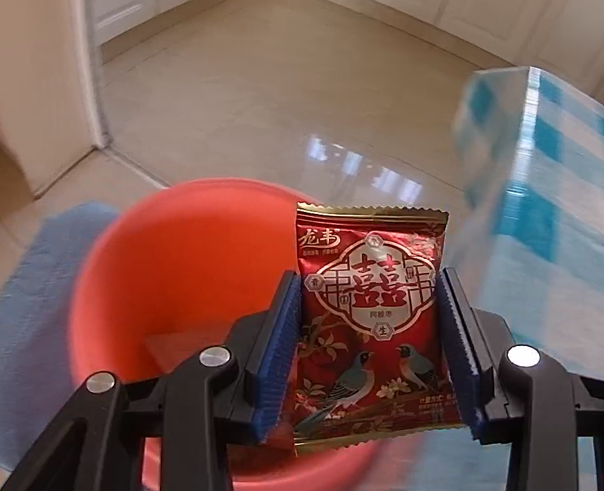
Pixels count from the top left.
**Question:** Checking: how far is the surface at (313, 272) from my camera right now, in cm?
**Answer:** 12.4 centimetres

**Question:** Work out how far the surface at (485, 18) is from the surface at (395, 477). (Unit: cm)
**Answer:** 178.4 centimetres

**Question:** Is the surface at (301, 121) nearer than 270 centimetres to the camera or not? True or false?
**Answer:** true

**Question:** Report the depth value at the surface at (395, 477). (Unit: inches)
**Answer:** 5.3 inches

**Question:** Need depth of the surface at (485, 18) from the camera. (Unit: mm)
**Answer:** 1370 millimetres

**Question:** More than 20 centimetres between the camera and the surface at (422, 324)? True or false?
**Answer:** false

